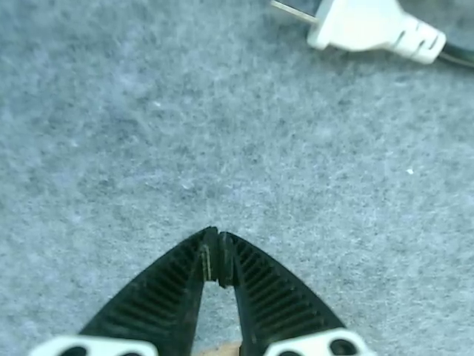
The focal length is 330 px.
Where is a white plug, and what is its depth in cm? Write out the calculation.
Location: (349, 25)
Endpoints: (297, 16), (446, 36)
Apparent size = sqrt((446 - 297)^2 + (36 - 16)^2) = 150 px
Real size ≈ 4.5 cm
Distance = focal length * real size / apparent size = 330 * 4.5 / 150 = 9.9 cm
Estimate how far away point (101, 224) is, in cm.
13.8
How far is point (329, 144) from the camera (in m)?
0.12
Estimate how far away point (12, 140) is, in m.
0.12
